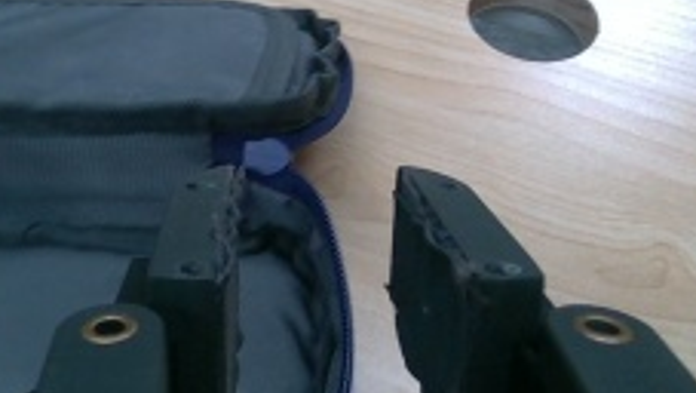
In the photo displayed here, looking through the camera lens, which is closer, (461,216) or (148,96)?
(461,216)

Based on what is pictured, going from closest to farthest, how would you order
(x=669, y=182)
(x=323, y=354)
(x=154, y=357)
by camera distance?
(x=154, y=357) → (x=323, y=354) → (x=669, y=182)

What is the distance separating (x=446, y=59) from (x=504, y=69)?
2.2 centimetres

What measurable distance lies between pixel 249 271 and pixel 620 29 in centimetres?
17.5

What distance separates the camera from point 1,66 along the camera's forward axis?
19.3cm

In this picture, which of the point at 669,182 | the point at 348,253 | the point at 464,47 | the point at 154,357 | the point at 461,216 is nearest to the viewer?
the point at 154,357

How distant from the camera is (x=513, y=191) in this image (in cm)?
22.9

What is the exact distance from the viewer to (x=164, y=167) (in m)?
0.191

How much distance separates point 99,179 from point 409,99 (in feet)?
0.378

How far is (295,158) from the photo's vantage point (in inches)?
9.13

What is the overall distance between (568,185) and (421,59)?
0.072 metres

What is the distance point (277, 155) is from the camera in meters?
0.186

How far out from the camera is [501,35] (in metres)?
0.272

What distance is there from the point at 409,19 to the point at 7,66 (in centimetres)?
15.3

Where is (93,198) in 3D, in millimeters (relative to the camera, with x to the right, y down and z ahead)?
(-78, 1, 196)

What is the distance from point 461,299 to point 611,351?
0.016m

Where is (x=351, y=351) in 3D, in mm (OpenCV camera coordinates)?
(0, 36, 156)

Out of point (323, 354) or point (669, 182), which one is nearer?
point (323, 354)

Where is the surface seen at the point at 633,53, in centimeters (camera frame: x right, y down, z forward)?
(10.6, -5.4, 26.4)

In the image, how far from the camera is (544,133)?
24.2cm

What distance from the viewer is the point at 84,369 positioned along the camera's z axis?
61 mm

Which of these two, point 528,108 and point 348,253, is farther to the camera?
point 528,108

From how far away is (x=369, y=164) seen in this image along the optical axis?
23.2cm
